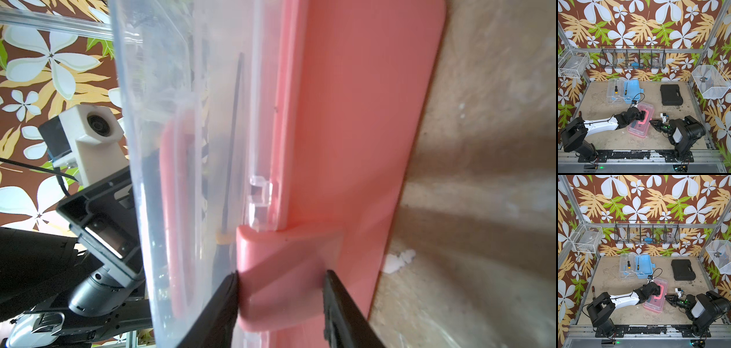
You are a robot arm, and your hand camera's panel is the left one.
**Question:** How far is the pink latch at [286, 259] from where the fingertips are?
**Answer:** 2.1 centimeters

